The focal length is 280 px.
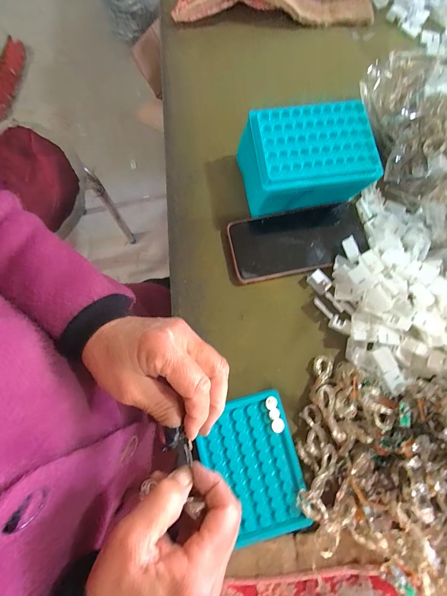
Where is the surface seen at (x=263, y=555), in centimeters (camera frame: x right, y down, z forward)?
(4.0, 25.4, 28.1)

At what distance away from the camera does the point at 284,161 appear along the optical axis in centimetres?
29.8

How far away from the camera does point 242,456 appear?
0.977 ft

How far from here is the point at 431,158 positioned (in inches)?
13.04

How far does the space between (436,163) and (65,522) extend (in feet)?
1.671

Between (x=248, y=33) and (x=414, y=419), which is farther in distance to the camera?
(x=248, y=33)

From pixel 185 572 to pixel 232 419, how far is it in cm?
13.8

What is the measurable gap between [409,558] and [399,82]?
504 millimetres

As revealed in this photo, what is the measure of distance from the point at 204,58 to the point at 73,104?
48.59 inches

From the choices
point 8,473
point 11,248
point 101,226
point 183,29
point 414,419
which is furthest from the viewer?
point 101,226

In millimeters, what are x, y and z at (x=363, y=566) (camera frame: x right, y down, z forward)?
(139, 266, 282)

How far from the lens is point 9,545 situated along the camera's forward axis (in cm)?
18.2

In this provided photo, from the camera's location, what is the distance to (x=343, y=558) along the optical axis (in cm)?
28.4

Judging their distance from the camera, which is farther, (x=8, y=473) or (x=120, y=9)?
(x=120, y=9)

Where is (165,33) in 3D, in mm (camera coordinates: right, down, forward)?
(-83, -379, 409)

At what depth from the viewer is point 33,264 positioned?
0.248 m

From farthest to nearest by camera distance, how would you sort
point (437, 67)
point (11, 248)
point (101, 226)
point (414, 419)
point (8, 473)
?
point (101, 226), point (437, 67), point (414, 419), point (11, 248), point (8, 473)

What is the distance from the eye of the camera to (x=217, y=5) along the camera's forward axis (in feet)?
1.315

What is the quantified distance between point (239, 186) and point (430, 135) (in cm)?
22.1

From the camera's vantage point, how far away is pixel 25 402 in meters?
0.195

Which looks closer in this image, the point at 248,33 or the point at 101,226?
the point at 248,33

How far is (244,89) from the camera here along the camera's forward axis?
0.458 m

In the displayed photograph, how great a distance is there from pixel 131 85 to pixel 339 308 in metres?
1.436
